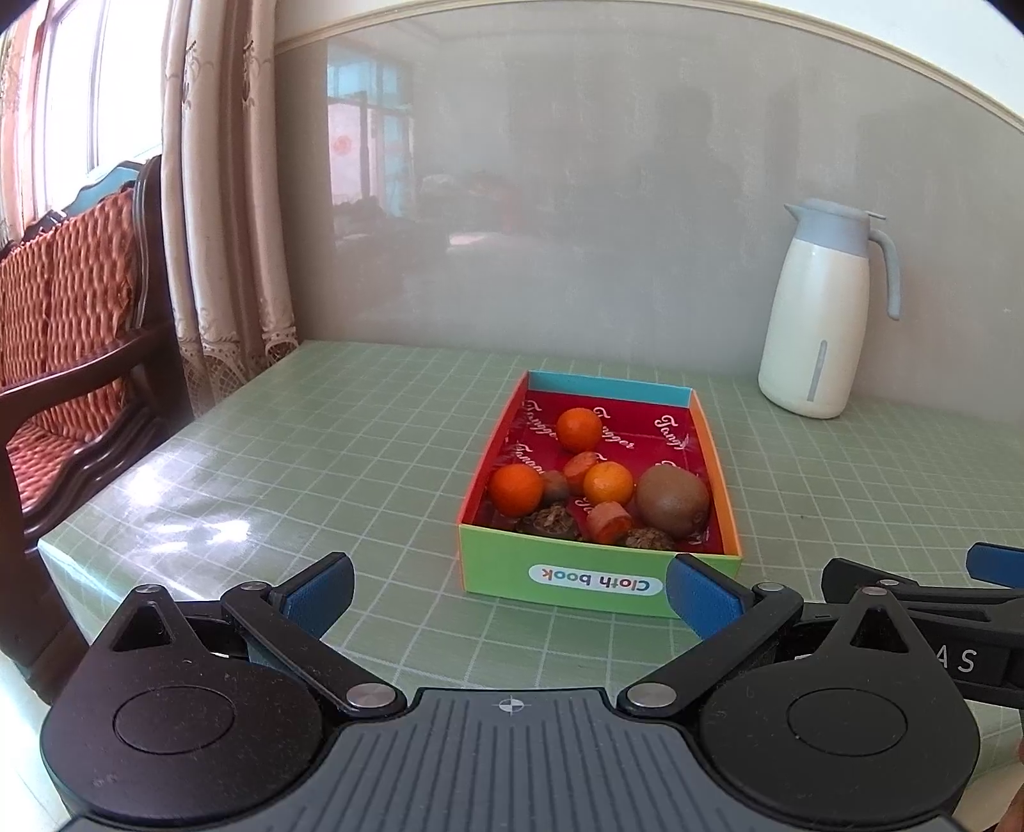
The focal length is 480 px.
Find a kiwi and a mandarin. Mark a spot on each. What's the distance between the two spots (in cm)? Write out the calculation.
Kiwi: pixel (672, 500), depth ≈ 31.8 cm
Mandarin: pixel (516, 488), depth ≈ 32.5 cm
Gap in the image plane ≈ 11.0 cm
Depth gap = 32.5 - 31.8 = 0.7 cm
Total distance = sqrt(gap in the image plane^2 + depth gap^2) = sqrt(11.0^2 + 0.7^2) = 11.0 cm
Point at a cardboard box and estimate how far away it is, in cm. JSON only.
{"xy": [599, 580], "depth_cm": 26.3}
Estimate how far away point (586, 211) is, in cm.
58.4
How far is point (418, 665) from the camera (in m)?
0.24
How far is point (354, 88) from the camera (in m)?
0.55
